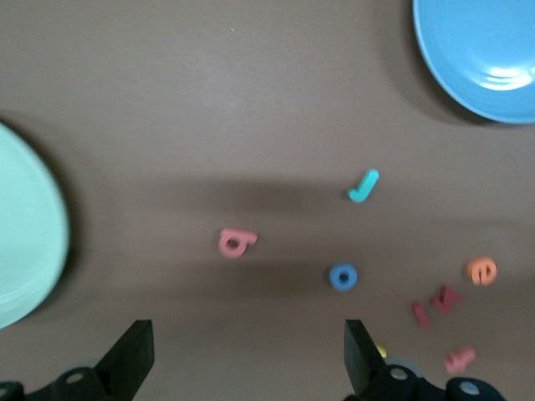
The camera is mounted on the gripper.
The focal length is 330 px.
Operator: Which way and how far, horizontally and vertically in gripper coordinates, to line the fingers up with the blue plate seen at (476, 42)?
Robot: right by 19.0 cm / up by 19.3 cm
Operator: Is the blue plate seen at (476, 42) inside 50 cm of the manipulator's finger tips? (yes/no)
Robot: yes
